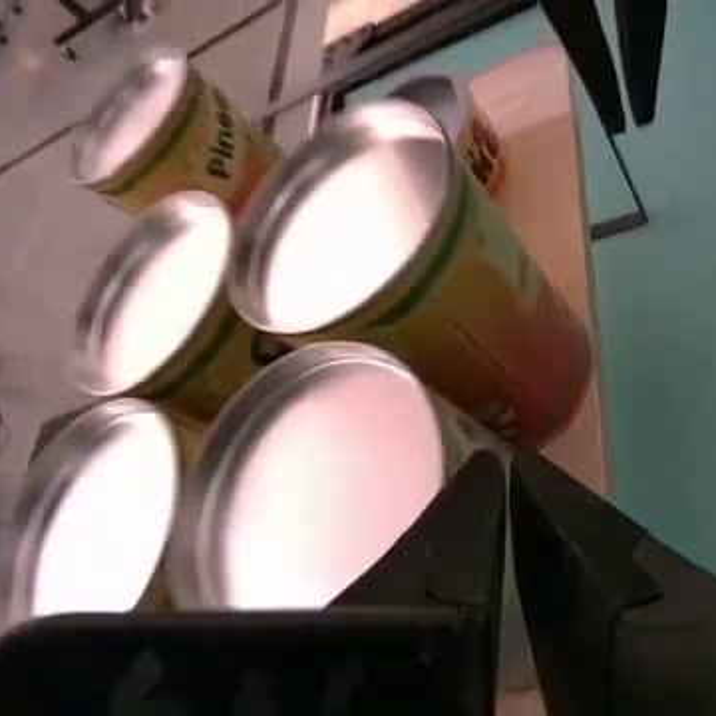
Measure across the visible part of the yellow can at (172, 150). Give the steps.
Actual span ≈ 6.0 cm
Edges: (120, 208), (223, 95)
Span in pixels = √((223 − 120)² + (208 − 95)²) = 153 px
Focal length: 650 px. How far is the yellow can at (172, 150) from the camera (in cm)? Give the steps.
Depth = focal length × actual span / span in pixels = 650 × 6.0 / 153 = 25.5 cm
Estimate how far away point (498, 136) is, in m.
0.28
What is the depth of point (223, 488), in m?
0.14
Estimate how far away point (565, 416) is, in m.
0.21
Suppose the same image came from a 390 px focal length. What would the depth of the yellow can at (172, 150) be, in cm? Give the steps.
Depth = focal length × actual span / span in pixels = 390 × 6.0 / 153 = 15.3 cm
